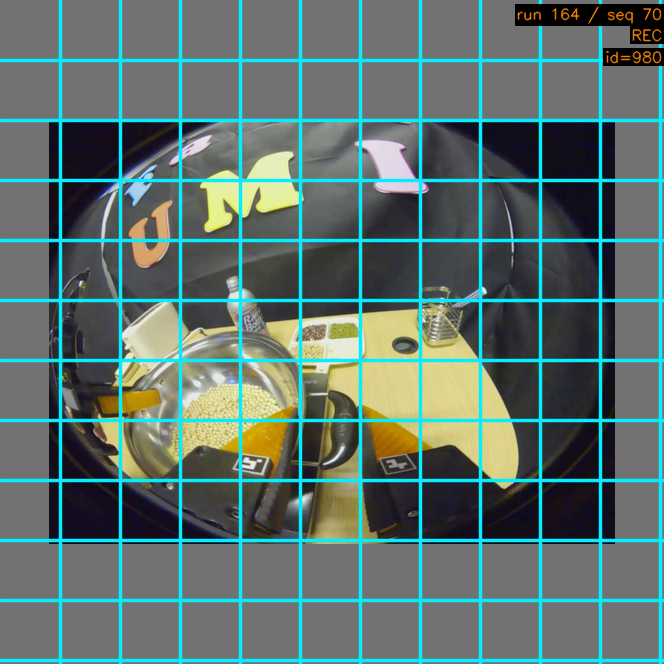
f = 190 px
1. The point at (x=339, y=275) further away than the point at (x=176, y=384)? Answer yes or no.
yes
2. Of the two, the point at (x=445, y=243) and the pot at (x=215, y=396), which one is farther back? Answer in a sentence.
The point at (x=445, y=243) is farther.
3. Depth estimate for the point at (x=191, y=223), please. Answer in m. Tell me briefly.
Around 0.431 m.
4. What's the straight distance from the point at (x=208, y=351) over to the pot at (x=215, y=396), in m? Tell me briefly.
Around 0.077 m, point to point.
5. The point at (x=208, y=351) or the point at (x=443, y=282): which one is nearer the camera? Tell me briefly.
Should be the point at (x=208, y=351).
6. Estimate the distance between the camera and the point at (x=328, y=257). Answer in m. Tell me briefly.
Estimated at 0.541 m.
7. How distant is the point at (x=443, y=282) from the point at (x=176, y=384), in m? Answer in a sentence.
They're about 0.758 m apart.
